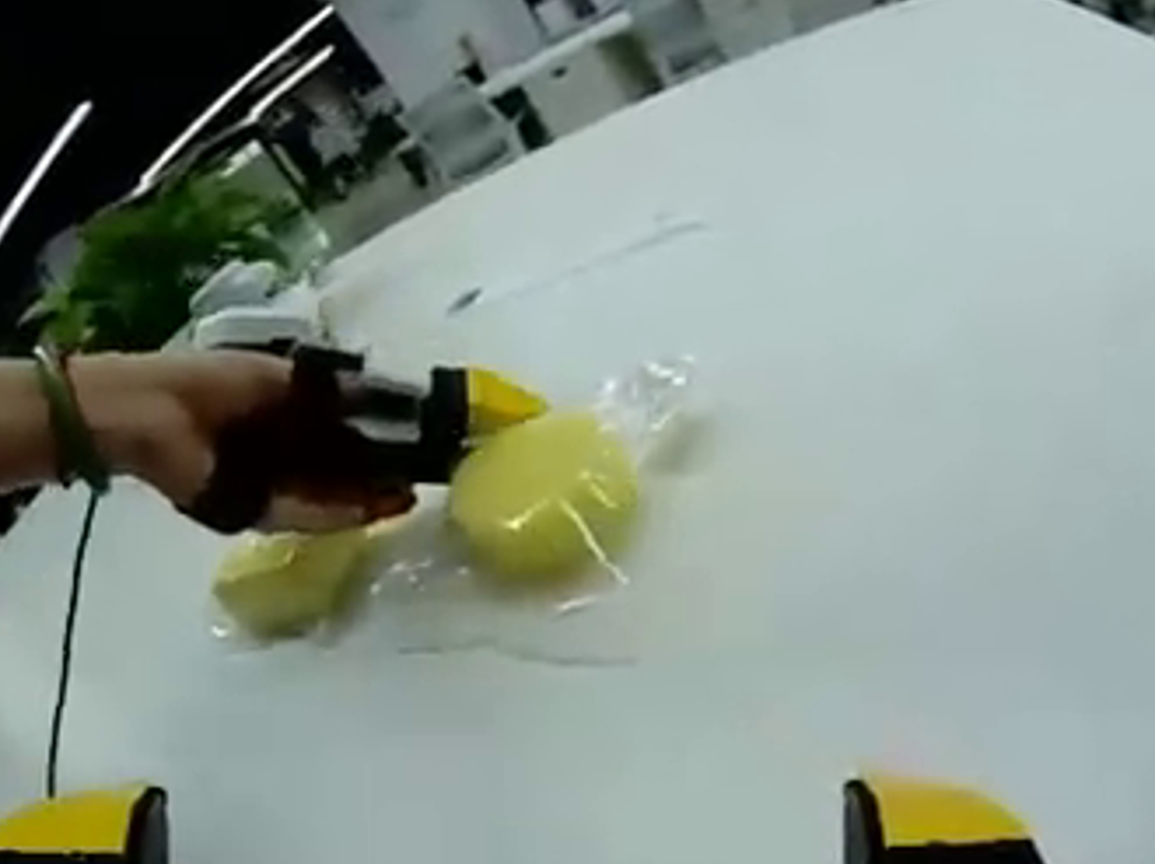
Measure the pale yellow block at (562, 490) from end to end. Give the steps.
True span ≈ 8.1 cm
Edge pixels: (466, 538), (629, 457)
Apparent span = √((629 − 466)² + (538 − 457)²) = 182 px
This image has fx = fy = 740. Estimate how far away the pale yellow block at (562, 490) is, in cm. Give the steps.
Depth = focal length × true span / apparent span = 740 × 8.1 / 182 = 32.9 cm
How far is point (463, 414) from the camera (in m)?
0.358
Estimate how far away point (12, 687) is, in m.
0.680
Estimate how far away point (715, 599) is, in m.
0.262
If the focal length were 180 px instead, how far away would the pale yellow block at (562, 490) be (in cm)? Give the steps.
Depth = focal length × true span / apparent span = 180 × 8.1 / 182 = 8.0 cm
